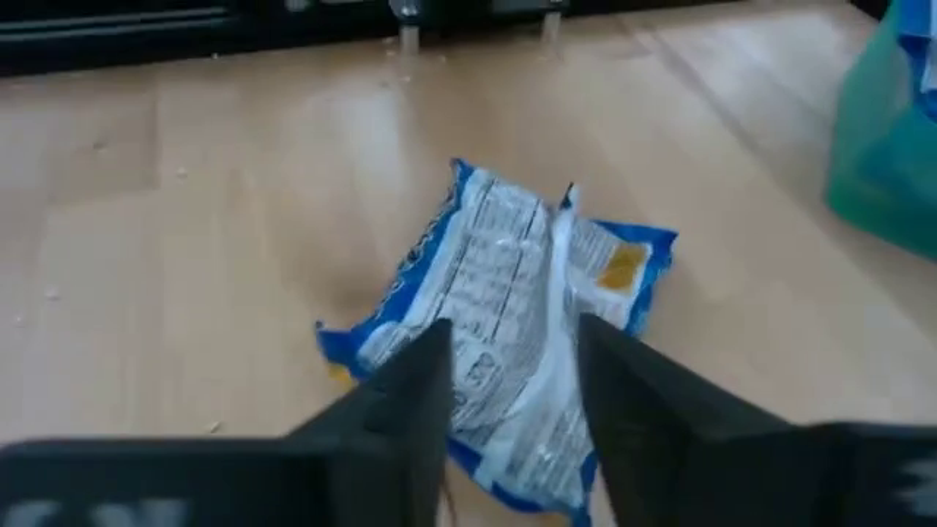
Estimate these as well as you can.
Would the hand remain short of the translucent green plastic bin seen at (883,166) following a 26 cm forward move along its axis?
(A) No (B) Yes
(A) No
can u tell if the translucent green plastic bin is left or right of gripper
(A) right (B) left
(A) right
